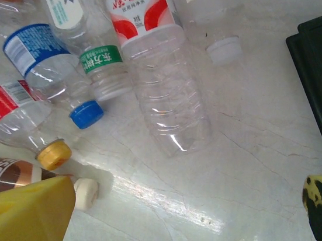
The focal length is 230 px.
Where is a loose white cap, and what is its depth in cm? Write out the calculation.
Location: (87, 193)
Edge pixels: (86, 178), (86, 210)
Size in the image = 210 - 178 = 32 px
True size: about 3.2 cm
Distance = focal length * true size / size in the image = 230 * 3.2 / 32 = 23.0 cm
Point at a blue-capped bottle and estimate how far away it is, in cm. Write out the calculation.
Location: (87, 114)
Edge pixels: (24, 78), (65, 49)
Size in the image = sqrt((65 - 24)^2 + (78 - 49)^2) = 50 px
True size: about 4.8 cm
Distance = focal length * true size / size in the image = 230 * 4.8 / 50 = 22.1 cm
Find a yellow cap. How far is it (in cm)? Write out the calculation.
Location: (54, 154)
Edge pixels: (47, 145), (61, 165)
Size in the image = sqrt((61 - 47)^2 + (165 - 145)^2) = 24 px
True size: about 2.6 cm
Distance = focal length * true size / size in the image = 230 * 2.6 / 24 = 24.9 cm
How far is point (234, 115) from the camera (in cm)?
24.2
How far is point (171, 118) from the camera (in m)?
0.242
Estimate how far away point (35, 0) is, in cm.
27.7
